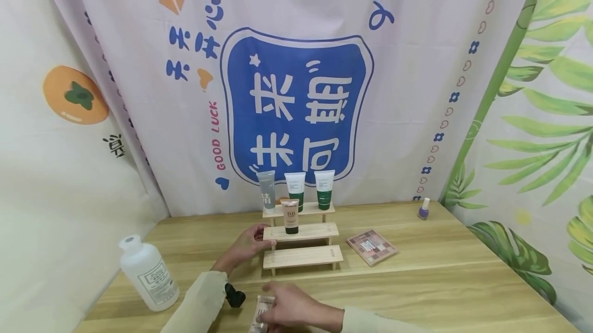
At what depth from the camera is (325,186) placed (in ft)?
1.920

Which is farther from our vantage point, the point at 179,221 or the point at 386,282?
the point at 179,221

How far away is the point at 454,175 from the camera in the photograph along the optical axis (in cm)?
77.1

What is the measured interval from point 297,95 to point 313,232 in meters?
0.397

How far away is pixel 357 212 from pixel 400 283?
290 mm

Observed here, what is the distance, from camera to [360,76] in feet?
1.959

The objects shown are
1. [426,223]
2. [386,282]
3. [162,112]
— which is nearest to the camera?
[386,282]

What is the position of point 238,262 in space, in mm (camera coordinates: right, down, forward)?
(-150, 246, 516)

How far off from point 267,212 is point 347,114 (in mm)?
385

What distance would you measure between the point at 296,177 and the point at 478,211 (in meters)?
0.585

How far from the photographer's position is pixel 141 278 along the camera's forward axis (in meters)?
0.431

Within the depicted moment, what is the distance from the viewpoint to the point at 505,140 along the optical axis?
22.93 inches

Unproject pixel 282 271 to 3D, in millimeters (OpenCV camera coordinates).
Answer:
(-54, 299, 575)

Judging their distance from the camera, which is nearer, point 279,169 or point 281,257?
point 281,257

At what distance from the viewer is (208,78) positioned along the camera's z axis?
56.3 cm

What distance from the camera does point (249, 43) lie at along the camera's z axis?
1.752 ft

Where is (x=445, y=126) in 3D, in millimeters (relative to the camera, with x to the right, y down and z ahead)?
(442, -140, 694)

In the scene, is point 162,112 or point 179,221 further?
point 179,221

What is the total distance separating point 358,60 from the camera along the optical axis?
1.836 feet

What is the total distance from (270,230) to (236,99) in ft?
1.313

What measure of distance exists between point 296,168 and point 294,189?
151mm

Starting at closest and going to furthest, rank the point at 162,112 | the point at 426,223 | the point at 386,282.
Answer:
the point at 386,282
the point at 162,112
the point at 426,223

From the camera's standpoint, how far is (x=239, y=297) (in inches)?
18.36
